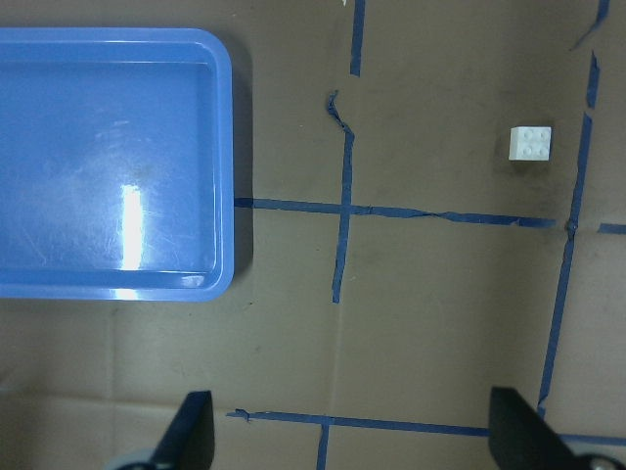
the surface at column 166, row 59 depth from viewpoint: 45.1 cm
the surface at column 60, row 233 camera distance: 48.7 cm
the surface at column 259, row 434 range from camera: 51.9 cm
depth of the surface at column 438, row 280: 48.5 cm
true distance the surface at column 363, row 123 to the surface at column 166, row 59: 20.6 cm
